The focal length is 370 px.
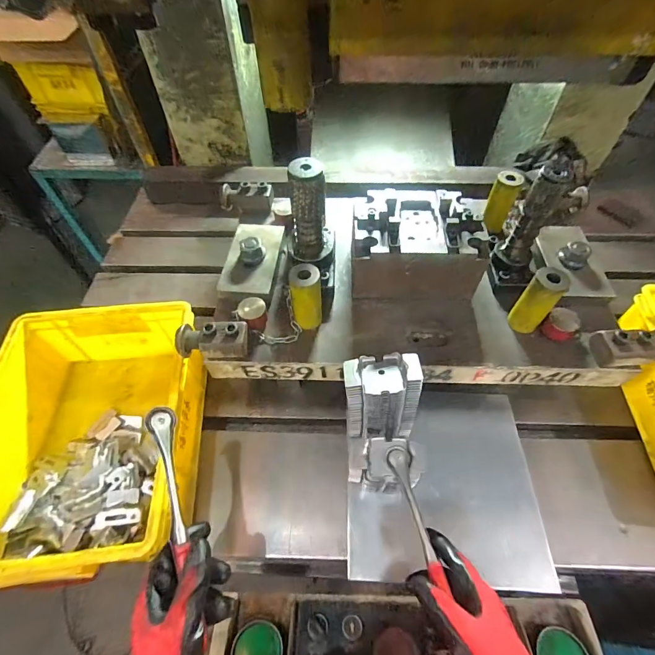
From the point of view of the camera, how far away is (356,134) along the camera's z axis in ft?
3.86

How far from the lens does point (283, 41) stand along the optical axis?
251 mm

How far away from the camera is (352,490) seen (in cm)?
52.9

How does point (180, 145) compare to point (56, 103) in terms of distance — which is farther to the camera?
point (56, 103)

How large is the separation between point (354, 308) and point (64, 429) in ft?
1.66

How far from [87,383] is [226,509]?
0.33 meters

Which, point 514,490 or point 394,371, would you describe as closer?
point 394,371

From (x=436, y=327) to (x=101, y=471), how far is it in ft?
1.67

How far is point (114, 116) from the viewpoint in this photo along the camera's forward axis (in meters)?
1.06

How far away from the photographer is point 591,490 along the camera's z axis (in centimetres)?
53.5

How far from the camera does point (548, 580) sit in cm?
46.1

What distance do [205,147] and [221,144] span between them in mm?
39

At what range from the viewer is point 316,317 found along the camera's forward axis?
51.8 centimetres

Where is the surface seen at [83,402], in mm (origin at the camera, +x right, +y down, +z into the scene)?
(-413, 126, 623)

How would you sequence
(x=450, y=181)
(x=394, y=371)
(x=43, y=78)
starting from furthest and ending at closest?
(x=43, y=78) → (x=450, y=181) → (x=394, y=371)

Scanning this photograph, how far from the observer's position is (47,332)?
0.59 meters

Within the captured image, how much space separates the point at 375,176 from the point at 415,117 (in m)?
0.46

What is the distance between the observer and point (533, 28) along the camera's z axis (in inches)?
10.26

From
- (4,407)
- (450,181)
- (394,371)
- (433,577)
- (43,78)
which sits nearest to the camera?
(433,577)

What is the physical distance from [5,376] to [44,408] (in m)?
0.09

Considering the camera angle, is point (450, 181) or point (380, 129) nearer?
point (450, 181)

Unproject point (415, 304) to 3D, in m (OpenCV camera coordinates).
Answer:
(0.129, -0.034, 0.542)

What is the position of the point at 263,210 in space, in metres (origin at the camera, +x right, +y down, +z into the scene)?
(-0.117, -0.214, 0.675)
